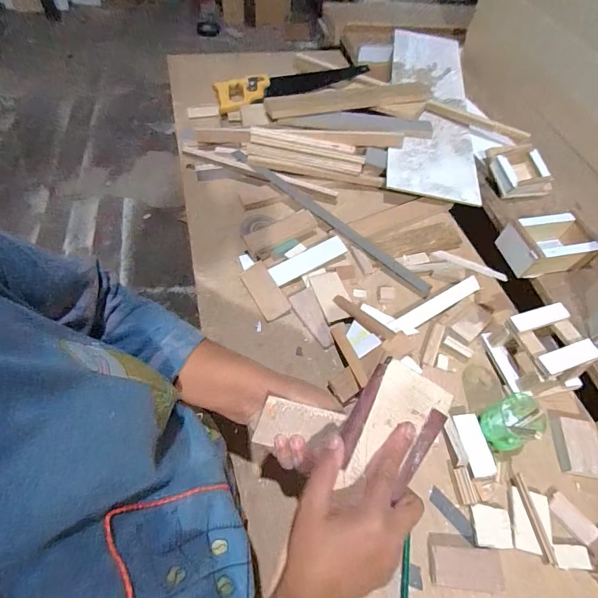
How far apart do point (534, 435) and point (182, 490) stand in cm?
38.8

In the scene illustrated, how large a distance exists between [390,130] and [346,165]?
0.478ft

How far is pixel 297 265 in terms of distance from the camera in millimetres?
642

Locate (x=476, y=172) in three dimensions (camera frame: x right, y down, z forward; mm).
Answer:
(386, -275, 797)

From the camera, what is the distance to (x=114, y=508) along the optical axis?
236 mm

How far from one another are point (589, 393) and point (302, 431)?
0.610 metres

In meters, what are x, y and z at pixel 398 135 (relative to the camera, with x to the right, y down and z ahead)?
(0.219, -0.361, 0.807)

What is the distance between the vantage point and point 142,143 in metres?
1.974

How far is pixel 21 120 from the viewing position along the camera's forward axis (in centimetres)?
209.6

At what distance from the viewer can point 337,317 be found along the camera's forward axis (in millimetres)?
585

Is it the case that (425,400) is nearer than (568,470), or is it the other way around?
(425,400)

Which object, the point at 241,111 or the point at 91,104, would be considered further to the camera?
the point at 91,104

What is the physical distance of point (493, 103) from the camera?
0.961 metres

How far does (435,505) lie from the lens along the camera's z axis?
45.7 cm

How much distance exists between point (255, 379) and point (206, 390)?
48mm

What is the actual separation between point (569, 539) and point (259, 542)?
0.370 metres

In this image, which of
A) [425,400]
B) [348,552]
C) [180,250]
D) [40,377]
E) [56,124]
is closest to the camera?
[40,377]

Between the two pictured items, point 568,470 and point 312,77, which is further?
point 312,77

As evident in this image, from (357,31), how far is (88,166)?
154.1 centimetres

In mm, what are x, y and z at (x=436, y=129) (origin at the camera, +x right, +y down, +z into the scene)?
(316, -389, 841)

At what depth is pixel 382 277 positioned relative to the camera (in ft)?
2.129

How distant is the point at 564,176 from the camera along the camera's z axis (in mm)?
781

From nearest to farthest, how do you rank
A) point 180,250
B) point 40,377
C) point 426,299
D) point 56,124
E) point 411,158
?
point 40,377
point 426,299
point 411,158
point 180,250
point 56,124
